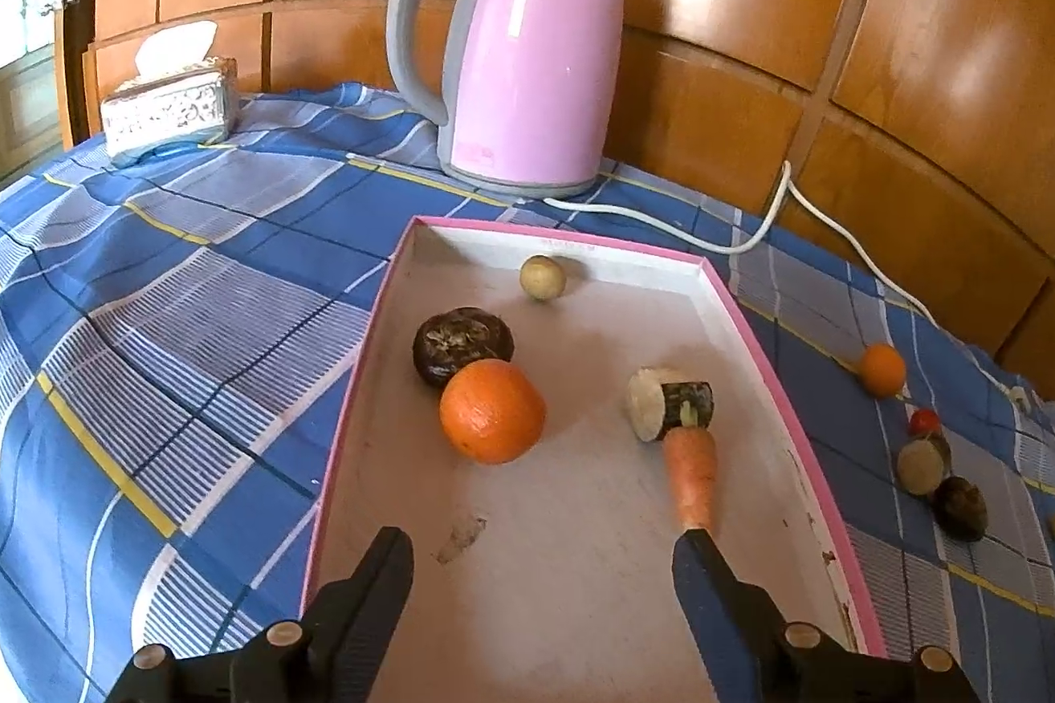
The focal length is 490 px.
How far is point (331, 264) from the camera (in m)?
0.281
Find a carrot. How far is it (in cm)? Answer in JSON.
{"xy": [690, 452], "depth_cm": 18.5}
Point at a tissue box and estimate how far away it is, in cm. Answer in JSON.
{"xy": [190, 103], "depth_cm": 38.2}
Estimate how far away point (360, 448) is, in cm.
18.1
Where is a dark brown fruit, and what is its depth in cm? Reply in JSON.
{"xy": [454, 339], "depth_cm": 20.8}
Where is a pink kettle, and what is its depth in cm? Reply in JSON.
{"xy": [520, 111], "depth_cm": 32.8}
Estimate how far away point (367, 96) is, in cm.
53.9
